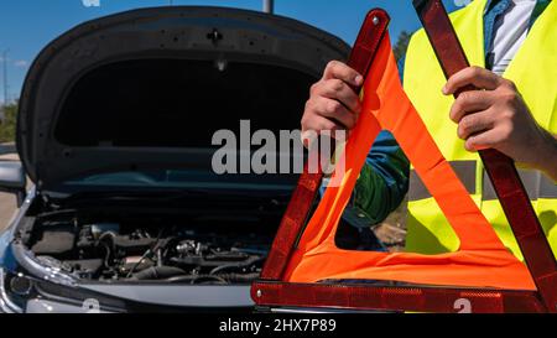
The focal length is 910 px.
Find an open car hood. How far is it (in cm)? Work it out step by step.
Location: (164, 88)
Edges: (17, 125), (344, 43)
Apparent span = sqrt((344 - 17)^2 + (125 - 43)^2) = 337 px
Physical span ≈ 138.0 cm
Distance = focal length * physical span / apparent span = 910 * 138.0 / 337 = 372.6 cm
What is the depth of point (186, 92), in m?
3.872
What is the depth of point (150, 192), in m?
3.965
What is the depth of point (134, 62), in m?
3.672
